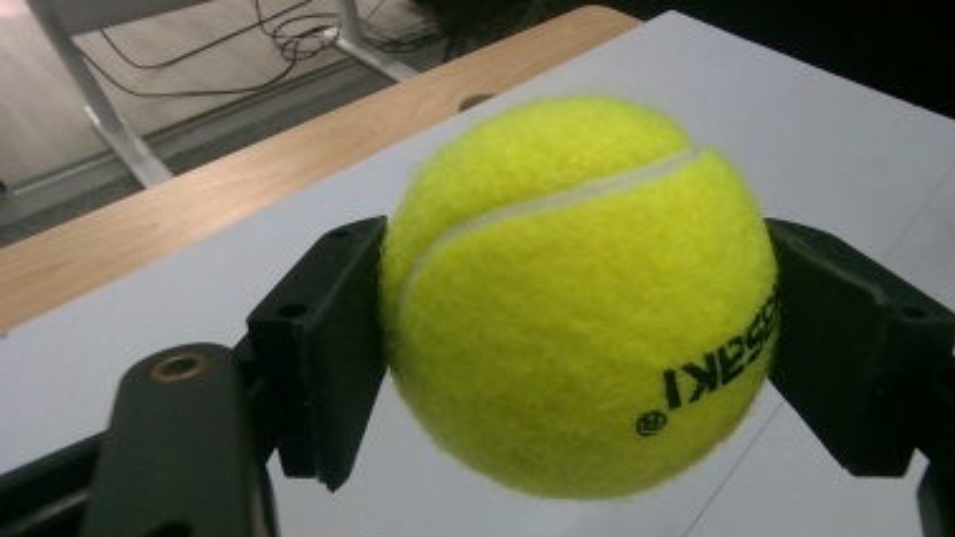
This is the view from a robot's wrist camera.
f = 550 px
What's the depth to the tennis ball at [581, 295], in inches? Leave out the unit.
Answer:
3.1
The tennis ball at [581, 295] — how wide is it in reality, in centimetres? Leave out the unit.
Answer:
6.6
